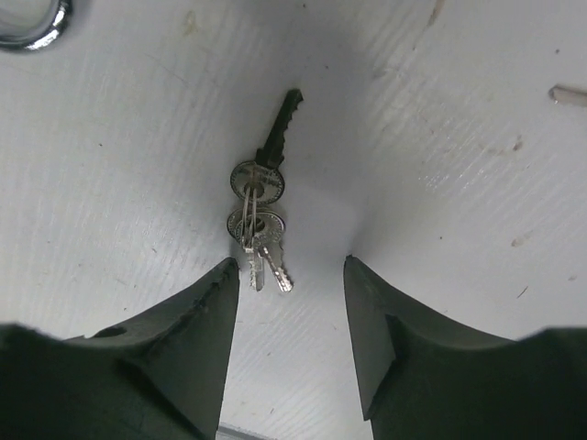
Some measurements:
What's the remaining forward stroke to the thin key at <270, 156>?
1.5 cm.
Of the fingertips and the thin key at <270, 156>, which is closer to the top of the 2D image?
The thin key at <270, 156>.
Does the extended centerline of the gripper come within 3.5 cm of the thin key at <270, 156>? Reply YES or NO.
NO.
